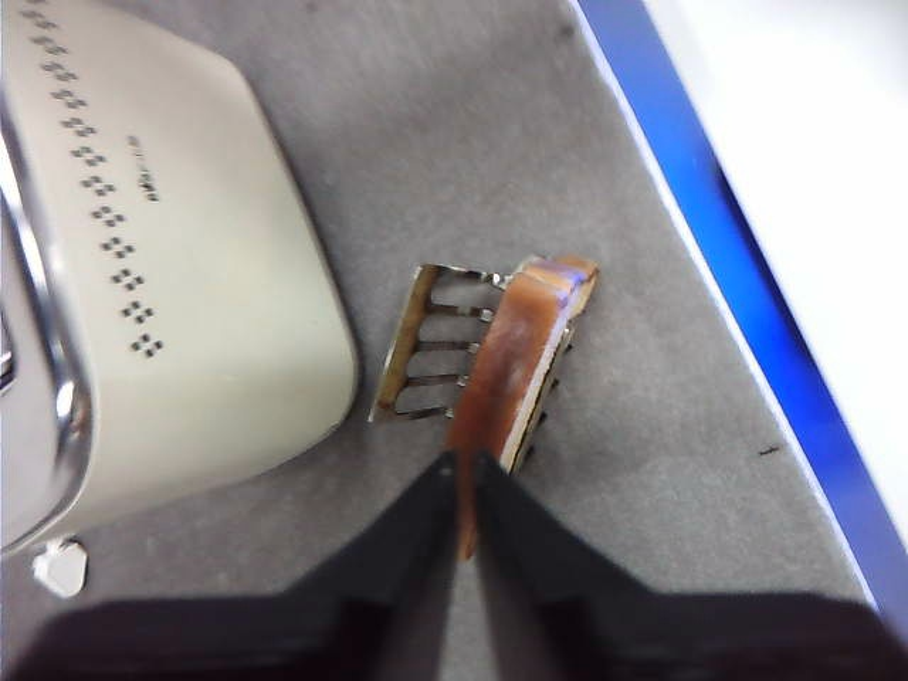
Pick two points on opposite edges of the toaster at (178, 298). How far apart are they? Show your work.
Real size ≈ 23.9 cm
Endpoints: (178, 37), (178, 495)
Apparent size = 495 − 37 = 458 px
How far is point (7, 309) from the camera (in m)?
0.223
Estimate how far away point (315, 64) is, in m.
0.384
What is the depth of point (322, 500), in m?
0.396
